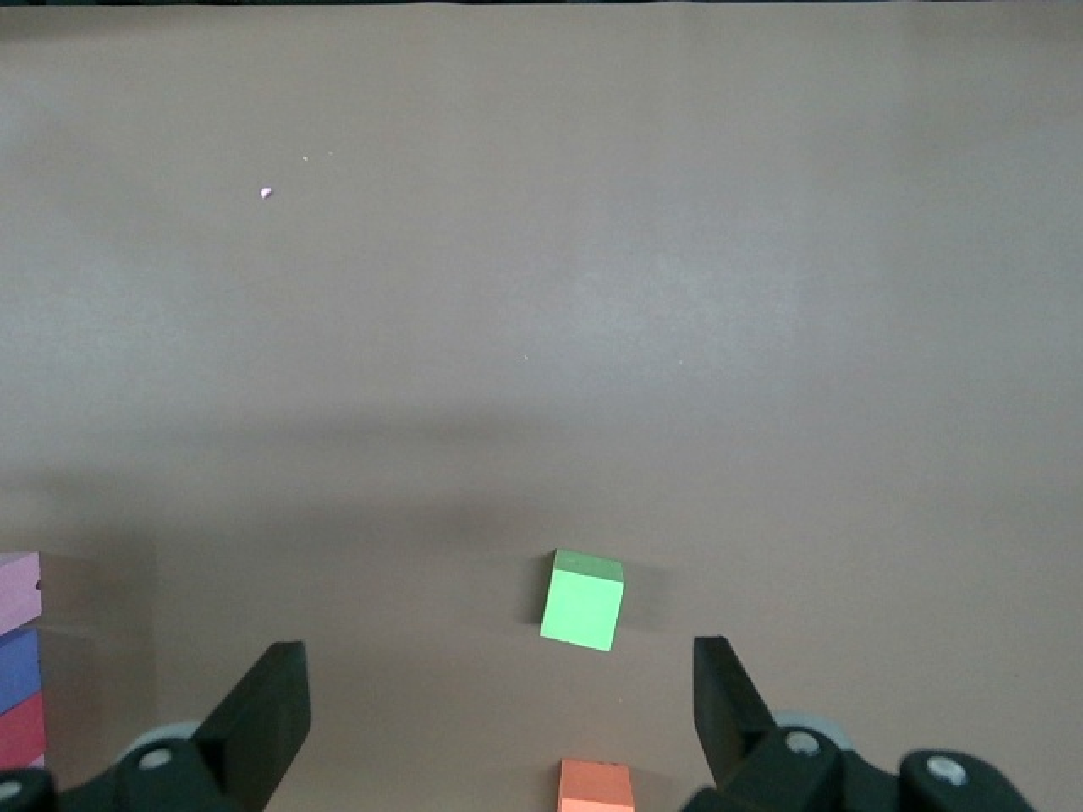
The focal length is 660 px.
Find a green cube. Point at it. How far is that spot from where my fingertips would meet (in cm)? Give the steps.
Where the fingertips would meet: pixel (502, 647), depth: about 16.4 cm
Green cube: pixel (582, 603), depth: about 54.3 cm
Forward = object depth - fingertip depth = 54.3 - 16.4 = 37.9 cm
Right of the fingertips: about 4.2 cm
Down from the fingertips: about 10.2 cm
Total distance = sqrt(forward^2 + right^2 + down^2) = sqrt(37.9^2 + 4.2^2 + 10.2^2) = 39.5 cm
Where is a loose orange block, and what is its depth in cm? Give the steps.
Pixel: (596, 785)
Edges: (559, 784), (632, 784)
Span in the image = 632 - 559 = 73 px
True span: about 6.6 cm
Depth = focal length * true span / span in the image = 660 * 6.6 / 73 = 59.7 cm
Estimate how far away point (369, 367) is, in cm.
58.4
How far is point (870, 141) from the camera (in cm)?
56.2
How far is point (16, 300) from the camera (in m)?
0.584
